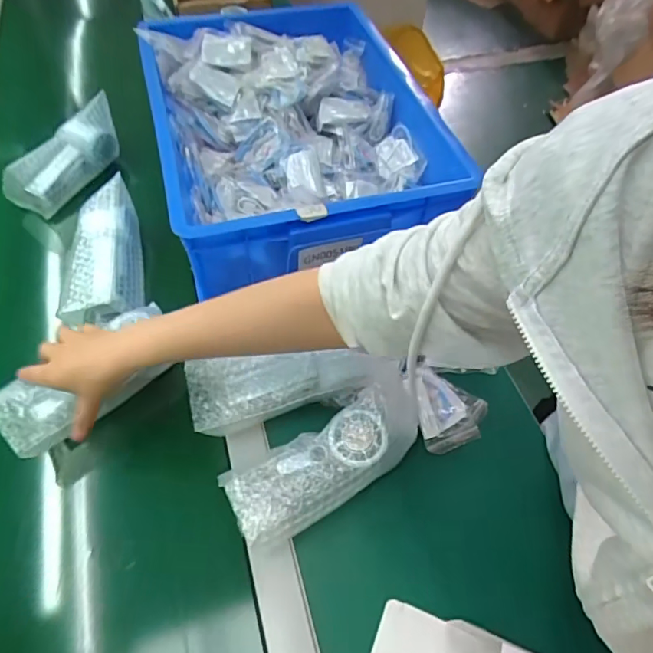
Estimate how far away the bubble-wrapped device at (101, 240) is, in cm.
63.0
